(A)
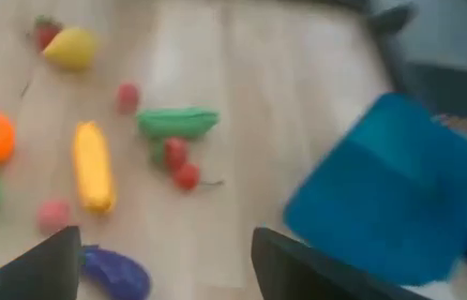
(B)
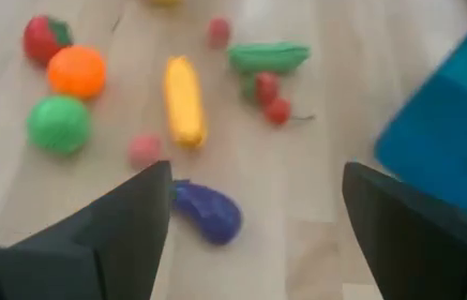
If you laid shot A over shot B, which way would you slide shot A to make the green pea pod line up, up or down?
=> up
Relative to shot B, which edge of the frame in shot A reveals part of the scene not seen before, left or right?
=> right
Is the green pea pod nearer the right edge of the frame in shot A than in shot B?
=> no
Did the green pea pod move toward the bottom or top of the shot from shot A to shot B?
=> top
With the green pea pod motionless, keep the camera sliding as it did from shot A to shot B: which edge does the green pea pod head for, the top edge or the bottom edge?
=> the top edge
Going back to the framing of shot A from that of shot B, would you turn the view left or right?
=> right
